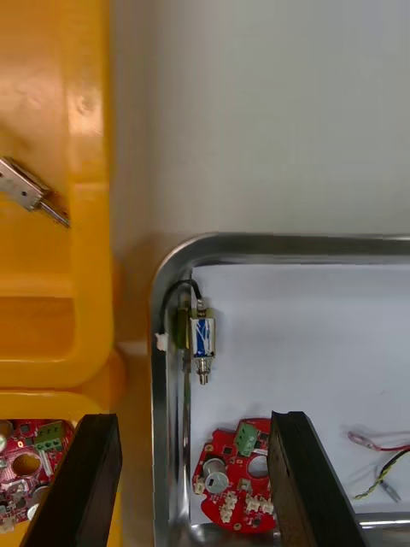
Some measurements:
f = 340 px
(1) I'd like the distance from the camera to pixel (231, 310). Use cm. A rough figure will do.
Solution: around 22 centimeters
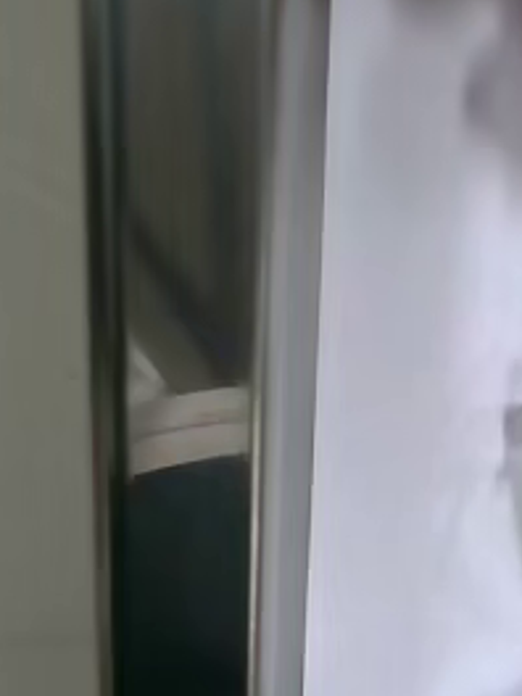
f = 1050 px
(2) I'd like the distance from the camera to pixel (452, 409). Use cm. A rough figure will do.
Solution: around 13 centimeters
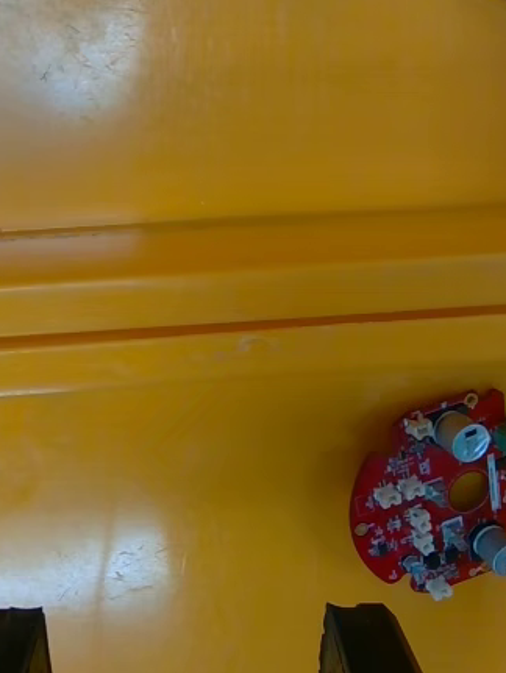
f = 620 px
(3) I'd like the distance from the camera to pixel (461, 199). Use cm. A rough figure will do.
Solution: around 24 centimeters
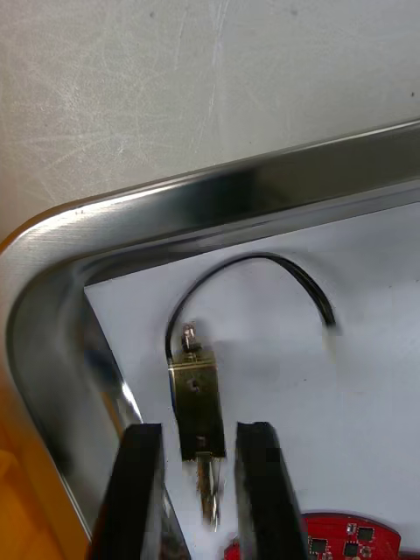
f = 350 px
(4) I'd like the distance from the camera to pixel (326, 347). Use cm. A rough figure will do.
Solution: around 12 centimeters
